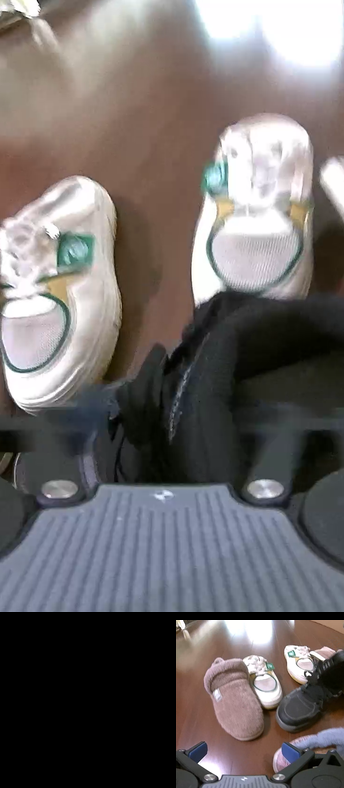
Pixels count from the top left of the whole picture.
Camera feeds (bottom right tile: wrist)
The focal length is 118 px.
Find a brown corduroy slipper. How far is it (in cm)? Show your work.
Location: (234, 701)
Edges: (213, 706), (254, 691)
Size in the image = sqrt((254 - 213)^2 + (706 - 691)^2) = 44 px
Actual size: about 11.5 cm
Depth = focal length * actual size / size in the image = 118 * 11.5 / 44 = 30.8 cm
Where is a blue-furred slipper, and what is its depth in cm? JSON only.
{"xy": [323, 746], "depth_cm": 16.7}
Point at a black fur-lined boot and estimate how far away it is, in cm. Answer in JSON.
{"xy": [304, 702], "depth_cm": 25.2}
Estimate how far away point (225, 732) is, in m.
0.33
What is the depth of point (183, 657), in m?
0.62
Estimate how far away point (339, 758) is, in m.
0.07
